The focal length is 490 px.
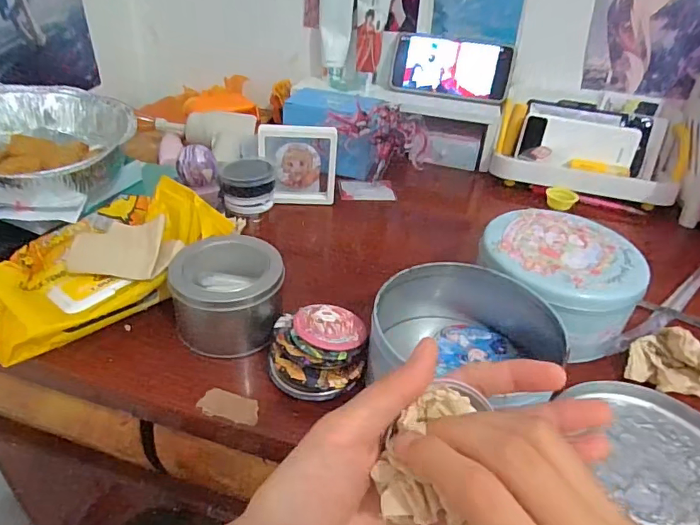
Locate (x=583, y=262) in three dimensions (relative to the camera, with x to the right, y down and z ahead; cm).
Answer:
(18.8, 0.0, 40.3)

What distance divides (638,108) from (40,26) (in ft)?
2.610

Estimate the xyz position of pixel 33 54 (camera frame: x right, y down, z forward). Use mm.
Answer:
(-398, -261, 602)

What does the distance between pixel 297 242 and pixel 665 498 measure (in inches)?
17.42

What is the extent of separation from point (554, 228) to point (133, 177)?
43.1 cm

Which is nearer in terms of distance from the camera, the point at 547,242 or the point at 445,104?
the point at 547,242

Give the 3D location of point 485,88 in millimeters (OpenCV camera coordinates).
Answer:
(188, -243, 695)

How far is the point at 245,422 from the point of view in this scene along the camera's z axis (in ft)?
1.118

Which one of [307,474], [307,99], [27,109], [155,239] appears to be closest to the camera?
[307,474]

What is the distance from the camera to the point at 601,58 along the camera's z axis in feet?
2.189

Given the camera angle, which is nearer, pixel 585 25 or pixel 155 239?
pixel 155 239

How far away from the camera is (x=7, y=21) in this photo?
1.829 feet

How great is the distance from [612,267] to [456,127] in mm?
341

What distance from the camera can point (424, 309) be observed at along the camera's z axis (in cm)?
41.5

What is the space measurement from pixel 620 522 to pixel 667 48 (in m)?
0.675

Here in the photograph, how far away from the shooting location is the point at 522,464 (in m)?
0.168

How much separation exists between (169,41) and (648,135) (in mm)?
727

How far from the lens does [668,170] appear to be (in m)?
0.671

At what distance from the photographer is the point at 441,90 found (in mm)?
706

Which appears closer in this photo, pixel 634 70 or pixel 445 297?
pixel 445 297

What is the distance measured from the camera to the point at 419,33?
69.7cm

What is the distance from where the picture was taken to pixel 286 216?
614 mm

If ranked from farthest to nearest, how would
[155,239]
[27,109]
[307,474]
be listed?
1. [27,109]
2. [155,239]
3. [307,474]
